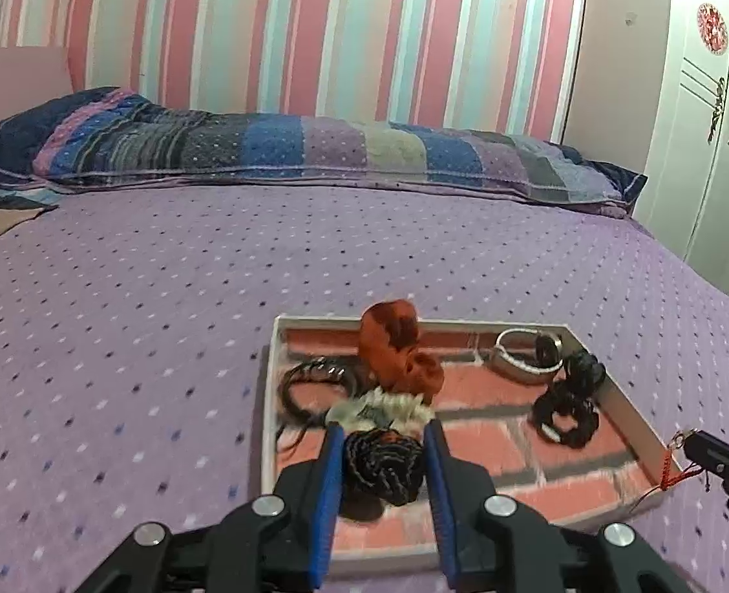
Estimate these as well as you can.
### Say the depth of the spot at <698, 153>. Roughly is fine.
about 1.04 m

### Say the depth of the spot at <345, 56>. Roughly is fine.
about 1.39 m

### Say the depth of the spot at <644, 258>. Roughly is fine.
about 0.83 m

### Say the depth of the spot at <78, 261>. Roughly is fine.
about 0.51 m

